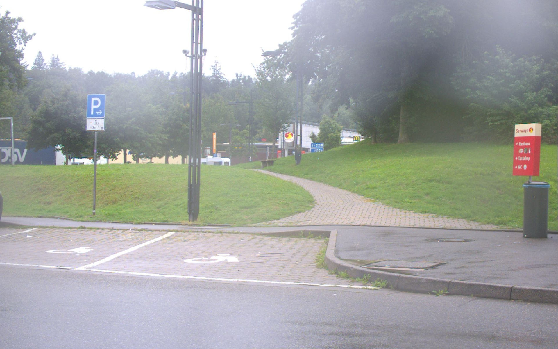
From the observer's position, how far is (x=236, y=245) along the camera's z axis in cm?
1807

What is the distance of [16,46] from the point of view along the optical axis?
55.6m

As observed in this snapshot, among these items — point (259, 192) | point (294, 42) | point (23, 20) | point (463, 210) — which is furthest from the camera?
point (23, 20)

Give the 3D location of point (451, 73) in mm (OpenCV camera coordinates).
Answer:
(8230, -4580, 46941)

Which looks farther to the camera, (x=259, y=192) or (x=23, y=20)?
(x=23, y=20)

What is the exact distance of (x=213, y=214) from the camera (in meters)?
24.4

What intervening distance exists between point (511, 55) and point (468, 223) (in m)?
21.3

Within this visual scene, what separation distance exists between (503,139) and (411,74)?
6489mm

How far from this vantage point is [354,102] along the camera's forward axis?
49.2 metres

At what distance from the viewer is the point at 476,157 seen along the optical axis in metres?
35.5

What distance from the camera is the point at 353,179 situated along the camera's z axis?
115 ft

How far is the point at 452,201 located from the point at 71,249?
39.1 ft

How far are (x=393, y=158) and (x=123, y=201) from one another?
14329mm

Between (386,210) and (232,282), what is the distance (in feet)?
37.7

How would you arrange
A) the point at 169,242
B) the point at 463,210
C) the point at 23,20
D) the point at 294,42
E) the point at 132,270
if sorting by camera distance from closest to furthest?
the point at 132,270 → the point at 169,242 → the point at 463,210 → the point at 294,42 → the point at 23,20

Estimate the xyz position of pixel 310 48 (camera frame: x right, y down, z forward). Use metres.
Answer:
(1.49, -5.38, 44.18)

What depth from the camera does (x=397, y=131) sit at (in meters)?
50.3

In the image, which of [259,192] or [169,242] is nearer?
[169,242]

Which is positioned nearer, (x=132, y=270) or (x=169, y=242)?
(x=132, y=270)

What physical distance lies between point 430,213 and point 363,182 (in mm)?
9707

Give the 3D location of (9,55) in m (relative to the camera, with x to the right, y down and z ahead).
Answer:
(-14.40, -6.16, 53.50)

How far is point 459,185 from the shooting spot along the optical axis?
28.4m

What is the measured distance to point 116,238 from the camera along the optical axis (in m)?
19.9
